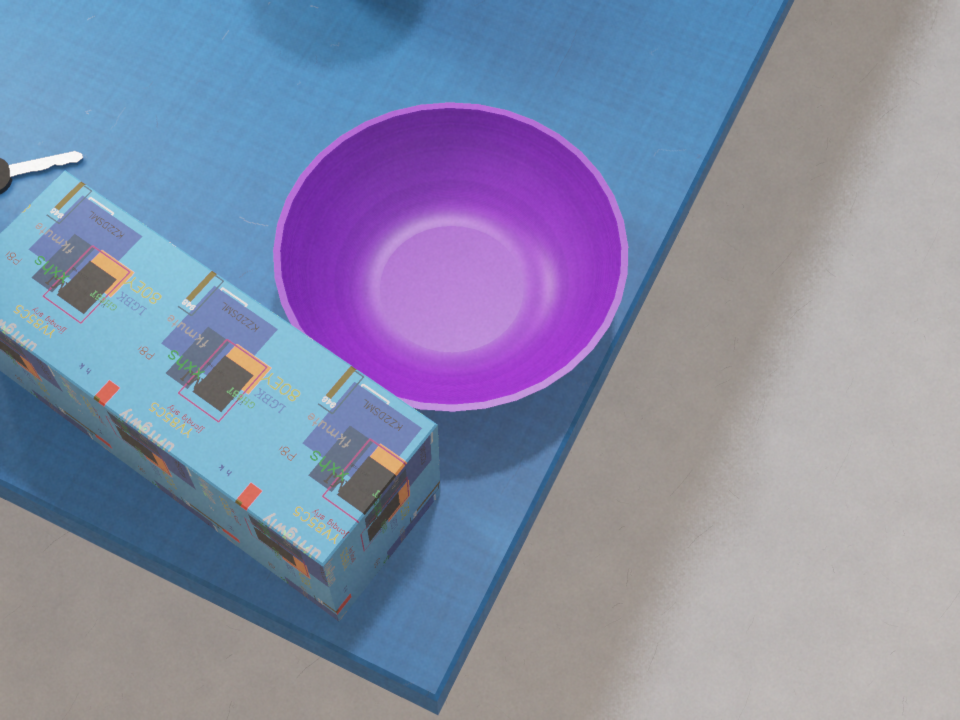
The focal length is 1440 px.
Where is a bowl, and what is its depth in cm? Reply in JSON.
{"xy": [452, 254], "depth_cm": 65.9}
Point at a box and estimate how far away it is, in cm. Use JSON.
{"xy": [211, 395], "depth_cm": 54.8}
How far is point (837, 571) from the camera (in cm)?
133.0
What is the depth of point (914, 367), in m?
1.421
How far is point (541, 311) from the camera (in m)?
0.645
